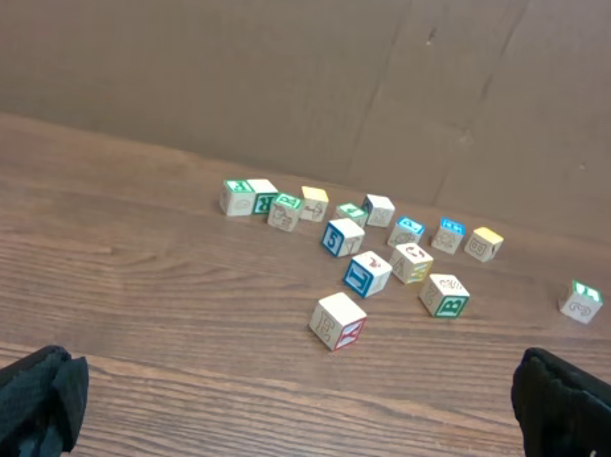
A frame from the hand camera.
fingertips → the wooden cube @ (369,270)	32.3 cm.
tool tip to the small cube @ (337,322)	24.8 cm.
